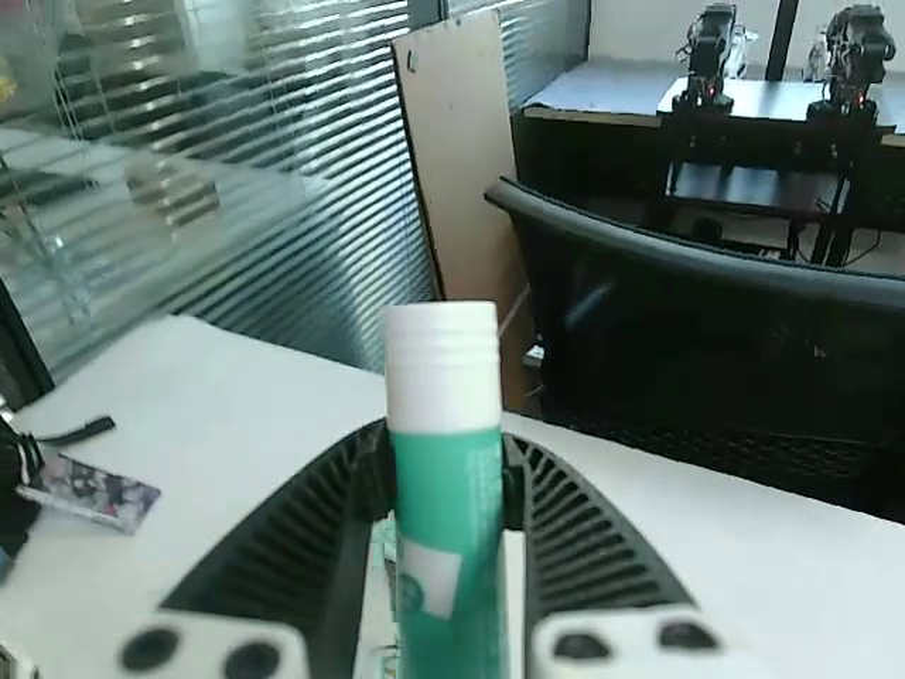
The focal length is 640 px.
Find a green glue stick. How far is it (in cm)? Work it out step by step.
Location: (446, 483)
Endpoints: (396, 493), (502, 488)
Apparent size = √((502 − 396)² + (493 − 488)²) = 106 px
Real size ≈ 2.1 cm
Depth = focal length × real size ÷ apparent size = 640 × 2.1 ÷ 106 = 12.7 cm
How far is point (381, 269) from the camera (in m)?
1.22
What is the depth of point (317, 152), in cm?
101.0
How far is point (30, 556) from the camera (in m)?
0.53
